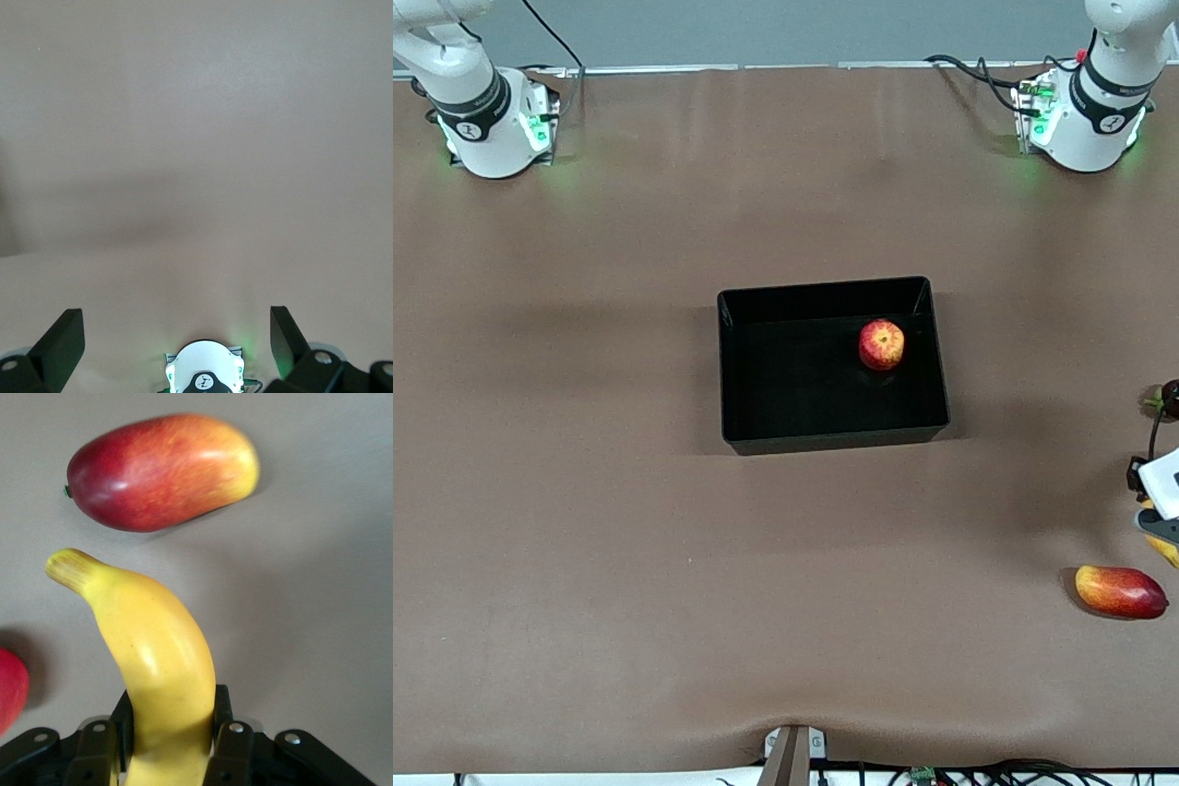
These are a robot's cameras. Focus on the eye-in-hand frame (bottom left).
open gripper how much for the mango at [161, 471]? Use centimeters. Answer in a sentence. Edge to edge, the mango at [161, 471] spans 6.3 cm.
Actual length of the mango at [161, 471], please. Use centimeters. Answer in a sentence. Lengthwise, the mango at [161, 471] comes in at around 11.6 cm.
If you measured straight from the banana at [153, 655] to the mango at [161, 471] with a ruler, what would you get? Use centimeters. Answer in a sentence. The banana at [153, 655] and the mango at [161, 471] sit about 10.9 cm from each other.
